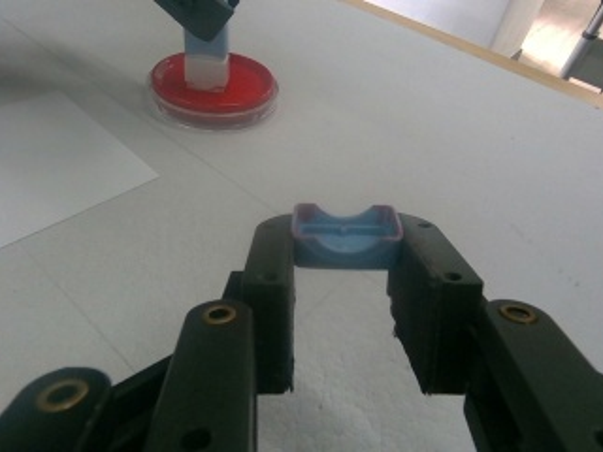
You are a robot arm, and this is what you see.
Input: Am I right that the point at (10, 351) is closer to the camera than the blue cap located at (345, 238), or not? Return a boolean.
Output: False
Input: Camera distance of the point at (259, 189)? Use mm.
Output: It's roughly 209 mm from the lens.
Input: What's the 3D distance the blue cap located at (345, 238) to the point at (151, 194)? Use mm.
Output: Estimated: 140 mm.
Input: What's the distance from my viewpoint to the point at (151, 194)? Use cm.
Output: Close to 19.6 cm.
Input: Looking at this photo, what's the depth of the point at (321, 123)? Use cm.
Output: Close to 26.2 cm.
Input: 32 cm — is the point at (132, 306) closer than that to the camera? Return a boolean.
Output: True
